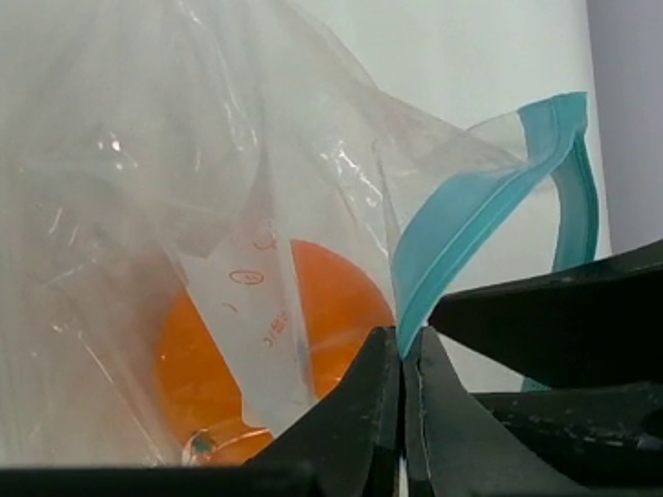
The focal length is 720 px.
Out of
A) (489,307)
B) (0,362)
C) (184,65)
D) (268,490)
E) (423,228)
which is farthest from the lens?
(184,65)

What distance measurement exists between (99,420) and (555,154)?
15.2 cm

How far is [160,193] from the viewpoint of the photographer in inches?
9.60

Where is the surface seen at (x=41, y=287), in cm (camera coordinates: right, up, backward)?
(-8.1, -1.1, -20.8)

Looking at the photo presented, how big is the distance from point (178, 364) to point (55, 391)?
3.4cm

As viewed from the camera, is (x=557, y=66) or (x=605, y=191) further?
(x=605, y=191)

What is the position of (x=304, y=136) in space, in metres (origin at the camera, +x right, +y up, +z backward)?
(-0.010, 0.046, -0.296)

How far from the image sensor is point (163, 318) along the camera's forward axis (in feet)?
0.761

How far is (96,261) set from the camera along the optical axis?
22.3 cm

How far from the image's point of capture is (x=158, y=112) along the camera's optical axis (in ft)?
0.809

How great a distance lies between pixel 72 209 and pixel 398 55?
21.4 centimetres

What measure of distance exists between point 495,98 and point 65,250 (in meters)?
0.336

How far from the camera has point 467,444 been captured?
84 mm

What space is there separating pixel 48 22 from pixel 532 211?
1.209ft

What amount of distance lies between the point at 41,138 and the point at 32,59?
2.3 cm

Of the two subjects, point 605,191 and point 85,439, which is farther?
point 605,191

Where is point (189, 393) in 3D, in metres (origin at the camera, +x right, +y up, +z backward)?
(-0.042, -0.043, -0.217)

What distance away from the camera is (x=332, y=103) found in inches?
12.45

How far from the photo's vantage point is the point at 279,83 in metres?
0.294

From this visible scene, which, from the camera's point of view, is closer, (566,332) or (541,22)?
(566,332)

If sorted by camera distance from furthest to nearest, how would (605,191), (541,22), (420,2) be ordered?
(605,191) → (541,22) → (420,2)

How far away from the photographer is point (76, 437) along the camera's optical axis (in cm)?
21.2

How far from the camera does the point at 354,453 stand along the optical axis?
82mm
